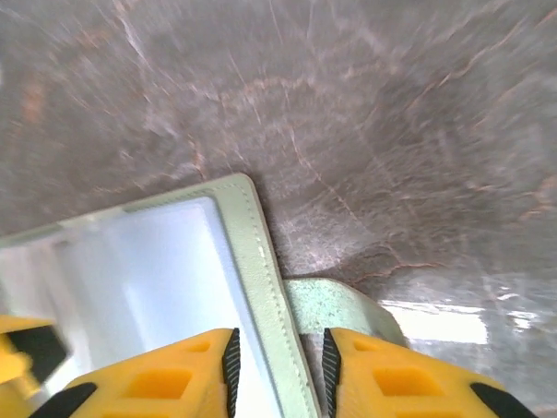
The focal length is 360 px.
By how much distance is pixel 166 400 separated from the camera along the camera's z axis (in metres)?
0.058

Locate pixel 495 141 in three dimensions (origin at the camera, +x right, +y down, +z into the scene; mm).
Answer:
(60, -19, 98)

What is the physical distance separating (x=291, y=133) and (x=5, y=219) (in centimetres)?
16.0

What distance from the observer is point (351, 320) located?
127 millimetres

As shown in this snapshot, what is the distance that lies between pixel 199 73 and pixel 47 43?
71mm

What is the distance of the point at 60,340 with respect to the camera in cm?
13.1

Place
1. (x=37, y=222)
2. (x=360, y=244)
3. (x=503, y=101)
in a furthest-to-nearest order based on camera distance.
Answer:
(x=37, y=222)
(x=360, y=244)
(x=503, y=101)

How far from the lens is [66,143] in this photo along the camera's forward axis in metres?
0.154

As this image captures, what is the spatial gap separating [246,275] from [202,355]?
6.3cm

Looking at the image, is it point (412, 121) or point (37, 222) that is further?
point (37, 222)

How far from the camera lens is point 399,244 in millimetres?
115

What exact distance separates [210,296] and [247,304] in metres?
0.015

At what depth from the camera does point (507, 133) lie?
9.6cm

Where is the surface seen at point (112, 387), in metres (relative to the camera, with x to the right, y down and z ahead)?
(-0.029, 0.031, 0.062)

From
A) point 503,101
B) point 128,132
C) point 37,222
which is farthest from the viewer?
point 37,222

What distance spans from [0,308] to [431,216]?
0.232 m

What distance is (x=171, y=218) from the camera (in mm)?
141

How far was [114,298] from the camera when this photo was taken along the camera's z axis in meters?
0.162

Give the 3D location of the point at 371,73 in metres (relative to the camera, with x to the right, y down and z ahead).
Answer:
(0.027, -0.040, 0.105)

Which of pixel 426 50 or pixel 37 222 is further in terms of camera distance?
pixel 37 222

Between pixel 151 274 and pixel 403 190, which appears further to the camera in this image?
pixel 151 274

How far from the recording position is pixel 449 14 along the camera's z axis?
0.309ft
